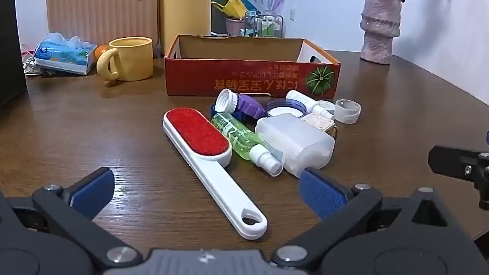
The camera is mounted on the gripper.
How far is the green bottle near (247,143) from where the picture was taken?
The camera is 34.1 centimetres from the green bottle near (247,143).
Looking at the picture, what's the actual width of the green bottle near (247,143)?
roughly 3.2 centimetres
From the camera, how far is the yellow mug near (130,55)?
Roughly 57.8 centimetres from the viewpoint.
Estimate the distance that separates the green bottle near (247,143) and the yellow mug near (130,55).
34.4 centimetres
